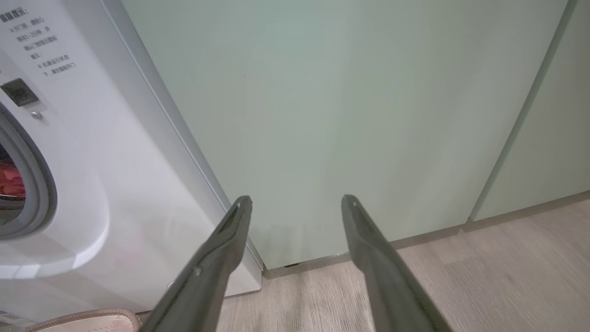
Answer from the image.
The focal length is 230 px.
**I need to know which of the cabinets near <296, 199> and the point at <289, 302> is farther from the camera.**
point at <289, 302>

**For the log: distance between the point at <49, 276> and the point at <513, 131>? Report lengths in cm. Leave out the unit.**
78.5

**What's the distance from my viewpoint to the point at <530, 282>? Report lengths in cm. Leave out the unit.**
43.5

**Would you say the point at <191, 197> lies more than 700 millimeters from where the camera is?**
no

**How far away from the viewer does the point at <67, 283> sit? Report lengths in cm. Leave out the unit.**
38.6

